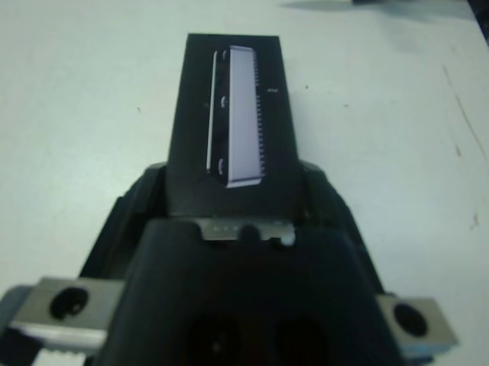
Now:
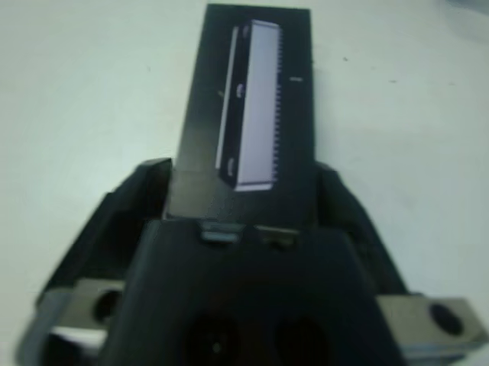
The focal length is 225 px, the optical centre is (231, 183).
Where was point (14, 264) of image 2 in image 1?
hidden
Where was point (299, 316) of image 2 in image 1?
on the gripper
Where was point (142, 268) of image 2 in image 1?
on the gripper
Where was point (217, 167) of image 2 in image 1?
moved
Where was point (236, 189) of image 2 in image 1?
moved
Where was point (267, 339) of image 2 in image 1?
on the gripper
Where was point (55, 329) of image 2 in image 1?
on the gripper
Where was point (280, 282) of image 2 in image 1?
on the gripper
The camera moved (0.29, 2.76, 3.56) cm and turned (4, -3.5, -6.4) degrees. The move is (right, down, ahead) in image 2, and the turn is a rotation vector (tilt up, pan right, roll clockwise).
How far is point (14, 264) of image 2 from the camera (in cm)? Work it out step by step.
Same point in image 1: hidden, so can't triangulate
Depth by eye ≈ 11.4 cm
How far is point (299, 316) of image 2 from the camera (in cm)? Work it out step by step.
Same point in image 1: it moves with the camera, so can't triangulate
Depth by eye ≈ 4.2 cm
